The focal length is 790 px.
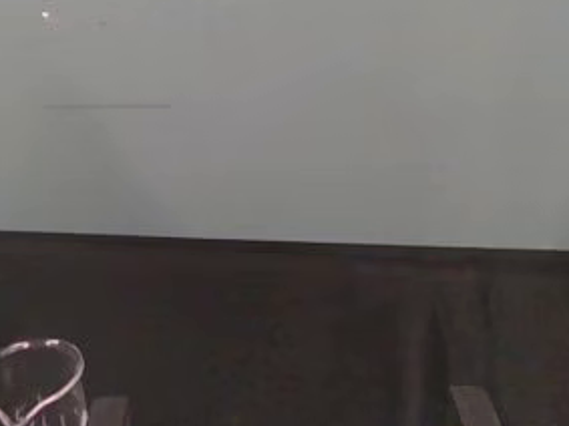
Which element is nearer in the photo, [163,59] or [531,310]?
[531,310]

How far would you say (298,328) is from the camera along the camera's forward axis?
1.242 feet

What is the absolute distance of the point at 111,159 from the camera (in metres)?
0.74

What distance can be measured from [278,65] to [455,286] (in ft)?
1.10

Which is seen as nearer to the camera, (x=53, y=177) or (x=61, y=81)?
(x=61, y=81)

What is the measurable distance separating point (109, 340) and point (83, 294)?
0.141 feet

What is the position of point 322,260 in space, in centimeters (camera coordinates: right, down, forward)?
(2.0, 2.4, 42.8)

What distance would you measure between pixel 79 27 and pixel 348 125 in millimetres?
255

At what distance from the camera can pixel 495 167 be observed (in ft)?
2.33

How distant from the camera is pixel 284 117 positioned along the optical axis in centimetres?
70.6

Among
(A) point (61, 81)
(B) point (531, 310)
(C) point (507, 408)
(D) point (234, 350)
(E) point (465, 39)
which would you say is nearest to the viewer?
(C) point (507, 408)

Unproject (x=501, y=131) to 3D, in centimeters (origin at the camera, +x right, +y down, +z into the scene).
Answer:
(18.7, -7.2, 69.3)

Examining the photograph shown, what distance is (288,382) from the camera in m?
0.34

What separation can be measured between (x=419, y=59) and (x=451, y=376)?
1.246 ft

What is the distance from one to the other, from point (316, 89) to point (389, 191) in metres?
0.12

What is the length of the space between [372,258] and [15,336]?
0.609 feet

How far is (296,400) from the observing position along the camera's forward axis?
1.106 ft

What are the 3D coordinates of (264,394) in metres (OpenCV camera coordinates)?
(-0.009, 0.075, 0.339)

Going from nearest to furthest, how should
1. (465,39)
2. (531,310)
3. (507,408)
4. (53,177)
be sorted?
(507,408), (531,310), (465,39), (53,177)

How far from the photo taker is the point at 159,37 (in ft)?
2.24

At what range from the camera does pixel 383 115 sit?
0.70 meters

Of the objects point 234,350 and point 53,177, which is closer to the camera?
point 234,350

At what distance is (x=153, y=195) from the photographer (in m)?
0.76
